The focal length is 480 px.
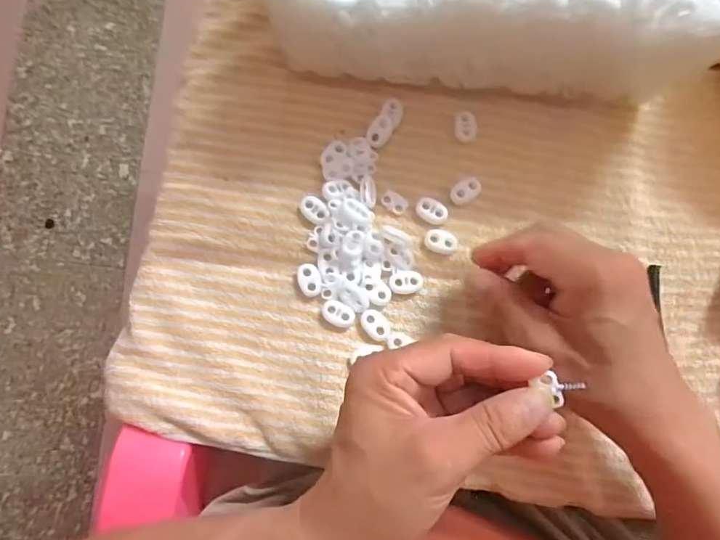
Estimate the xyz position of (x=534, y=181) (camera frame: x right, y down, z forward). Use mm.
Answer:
(122, -60, 352)

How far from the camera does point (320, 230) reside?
32.8 centimetres

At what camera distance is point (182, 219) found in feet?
1.07

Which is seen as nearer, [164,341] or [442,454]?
[442,454]

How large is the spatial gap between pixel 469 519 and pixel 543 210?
21.4 cm

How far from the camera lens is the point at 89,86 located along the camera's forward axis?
868 mm

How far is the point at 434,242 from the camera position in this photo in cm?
33.1

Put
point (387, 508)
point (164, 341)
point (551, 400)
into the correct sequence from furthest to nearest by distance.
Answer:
point (164, 341), point (551, 400), point (387, 508)

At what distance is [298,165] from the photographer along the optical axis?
1.113 ft

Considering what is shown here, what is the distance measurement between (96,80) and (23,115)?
5.63 inches

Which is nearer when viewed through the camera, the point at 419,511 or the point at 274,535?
the point at 419,511

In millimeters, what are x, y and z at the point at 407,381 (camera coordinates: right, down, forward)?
(22, 52, 221)

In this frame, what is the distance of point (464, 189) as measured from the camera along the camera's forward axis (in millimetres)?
341

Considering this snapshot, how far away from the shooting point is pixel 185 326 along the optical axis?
1.017 ft

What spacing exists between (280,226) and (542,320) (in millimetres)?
176

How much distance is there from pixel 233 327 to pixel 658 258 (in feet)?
0.97

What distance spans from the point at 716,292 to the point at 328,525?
305mm

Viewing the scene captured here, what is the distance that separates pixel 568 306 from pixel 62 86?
0.95 metres

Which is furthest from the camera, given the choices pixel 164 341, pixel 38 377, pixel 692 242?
pixel 38 377

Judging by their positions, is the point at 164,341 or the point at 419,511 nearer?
the point at 419,511

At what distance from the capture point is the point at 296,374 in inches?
12.30

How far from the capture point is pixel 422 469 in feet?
0.63

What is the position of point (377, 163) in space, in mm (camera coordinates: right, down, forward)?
(12, -73, 344)
